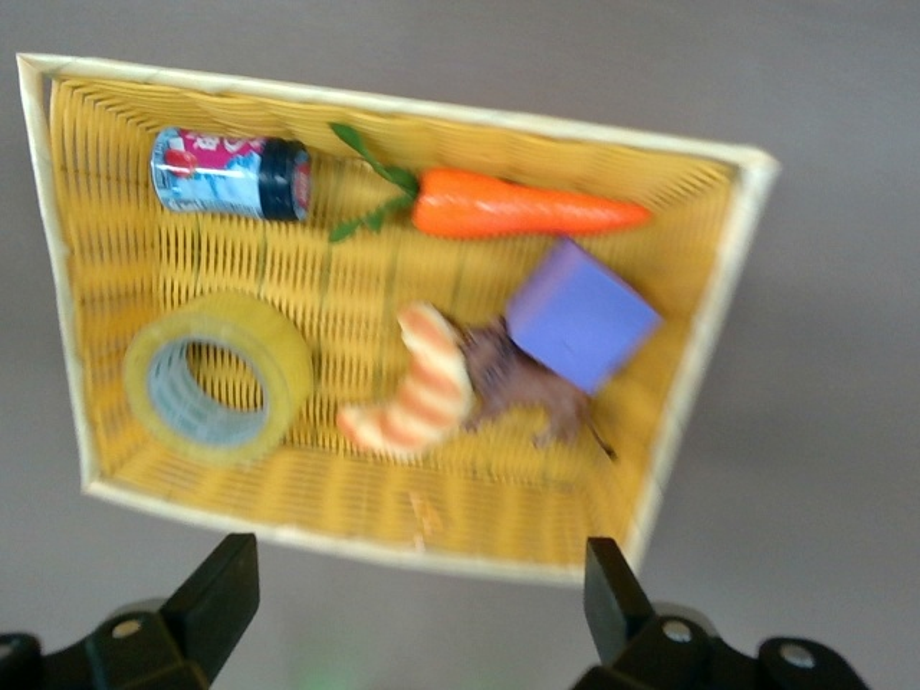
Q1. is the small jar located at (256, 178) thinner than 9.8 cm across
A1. yes

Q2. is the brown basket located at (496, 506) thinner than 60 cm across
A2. yes

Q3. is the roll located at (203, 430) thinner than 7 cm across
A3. no

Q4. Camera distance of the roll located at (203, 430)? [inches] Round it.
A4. 15 in

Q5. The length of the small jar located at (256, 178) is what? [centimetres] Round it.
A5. 8 cm

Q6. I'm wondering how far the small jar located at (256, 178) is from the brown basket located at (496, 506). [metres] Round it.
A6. 0.28 m

